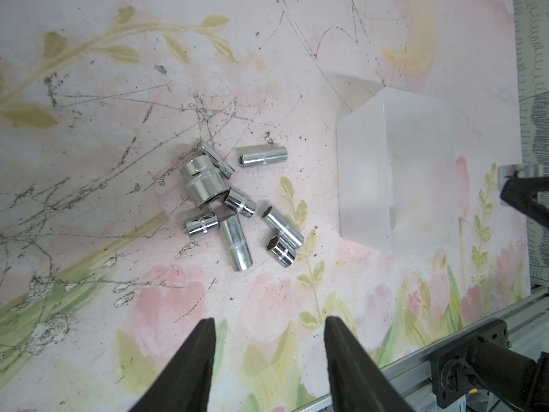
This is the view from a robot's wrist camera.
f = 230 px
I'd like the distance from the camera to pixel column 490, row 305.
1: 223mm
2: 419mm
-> 2
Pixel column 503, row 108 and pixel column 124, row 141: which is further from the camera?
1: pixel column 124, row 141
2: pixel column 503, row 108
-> 2
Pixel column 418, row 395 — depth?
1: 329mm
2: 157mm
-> 1
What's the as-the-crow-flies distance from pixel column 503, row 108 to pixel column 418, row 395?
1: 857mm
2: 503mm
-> 2
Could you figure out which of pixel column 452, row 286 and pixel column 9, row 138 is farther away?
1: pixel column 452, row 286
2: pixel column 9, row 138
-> 1
